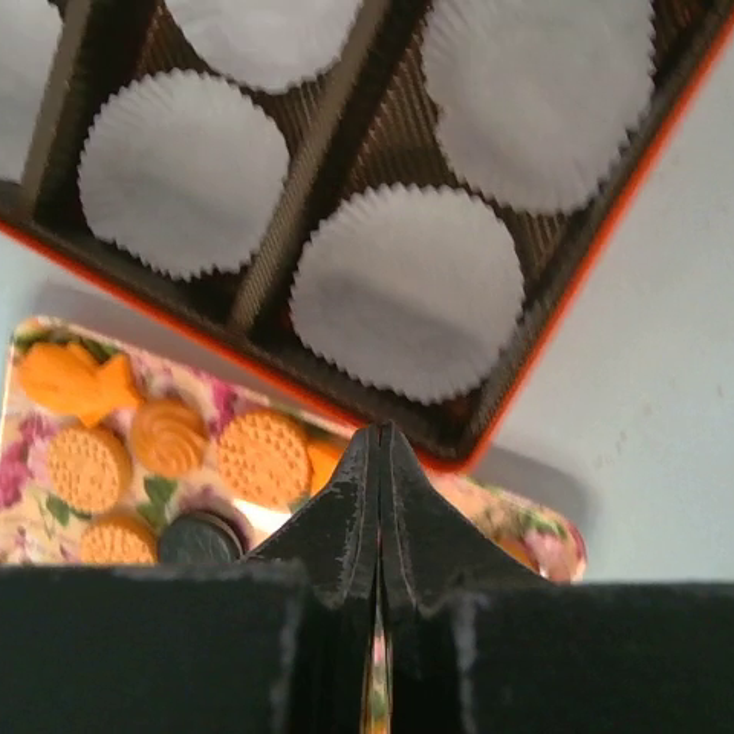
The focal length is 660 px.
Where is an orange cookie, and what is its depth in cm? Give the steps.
Pixel: (265, 470)
Endpoints: (217, 443), (311, 470)
Size in the image = sqrt((311 - 217)^2 + (470 - 443)^2) = 98 px
Actual size: about 4.8 cm
Depth = focal length * actual size / size in the image = 660 * 4.8 / 98 = 32.3 cm
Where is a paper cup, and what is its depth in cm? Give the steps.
Pixel: (184, 161)
Endpoints: (92, 126), (271, 216)
Size in the image = sqrt((271 - 92)^2 + (216 - 126)^2) = 200 px
Actual size: about 8.9 cm
Depth = focal length * actual size / size in the image = 660 * 8.9 / 200 = 29.4 cm
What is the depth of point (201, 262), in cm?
29.1
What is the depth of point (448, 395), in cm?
28.8
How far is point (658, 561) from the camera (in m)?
0.298
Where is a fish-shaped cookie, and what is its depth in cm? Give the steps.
Pixel: (81, 389)
Endpoints: (18, 370), (141, 399)
Size in the image = sqrt((141 - 18)^2 + (399 - 370)^2) = 126 px
Actual size: about 6.4 cm
Depth = focal length * actual size / size in the image = 660 * 6.4 / 126 = 33.5 cm
